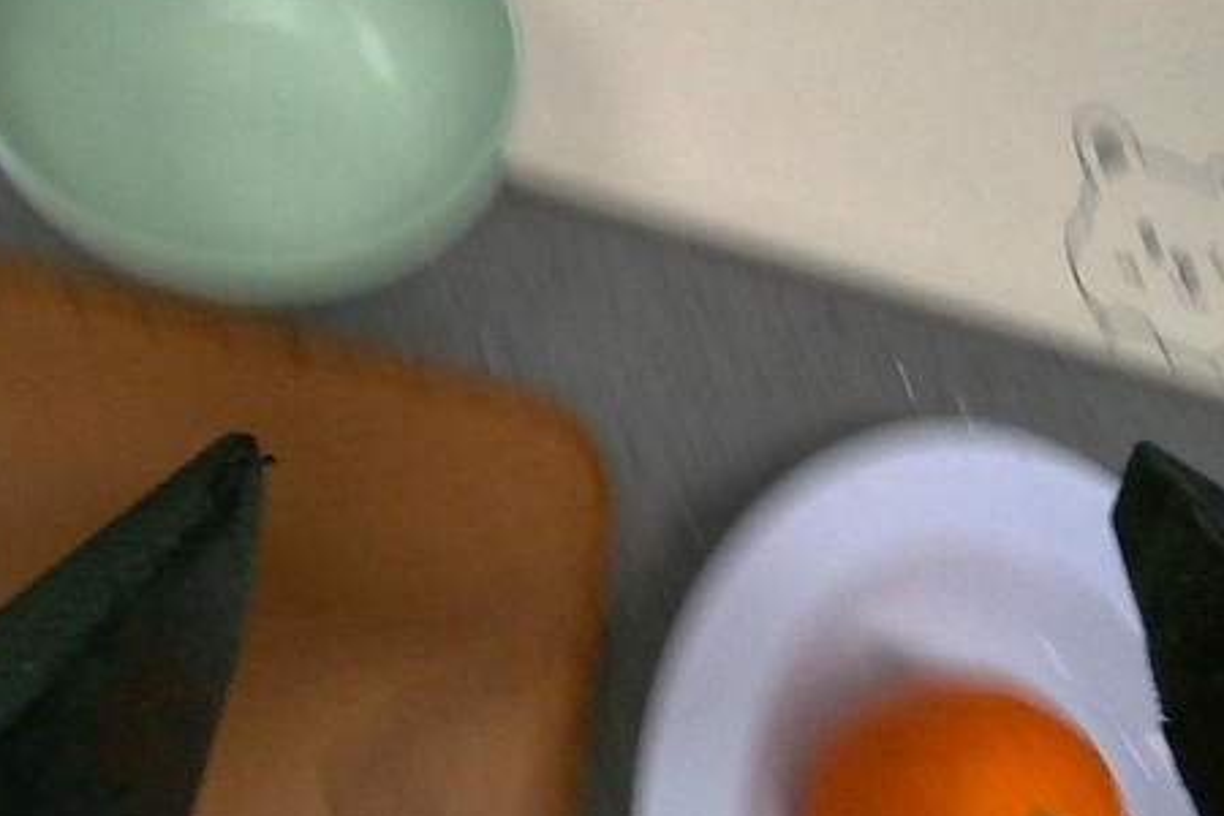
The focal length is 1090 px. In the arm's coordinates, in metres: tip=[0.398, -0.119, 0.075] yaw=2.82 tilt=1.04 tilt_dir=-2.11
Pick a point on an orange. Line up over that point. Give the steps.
Orange: pixel (961, 803)
Going straight down, the gripper lands at: (325, 697)
Error right in the picture ~ 0.139 m
Error up in the picture ~ -0.021 m
Picture right, in the arm's axes = (cos(yaw), sin(yaw)) = (cos(2.82), sin(2.82)) = (-0.949, 0.316)
Picture up, in the arm's axes = (-sin(yaw), cos(yaw)) = (-0.316, -0.949)
Move = error right * picture right + error up * picture up = 0.139 * (-0.949, 0.316) + (-0.021) * (-0.316, -0.949) = (-0.125, 0.064) m
Target = tip + move = (0.398, -0.119) + (-0.125, 0.064) = (0.273, -0.055) m
Distance to move = sqrt((-0.125)**2 + 0.064**2) = 0.140 m
Lined up already (within 0.02 m)? 0.140 >= 0.02, so no
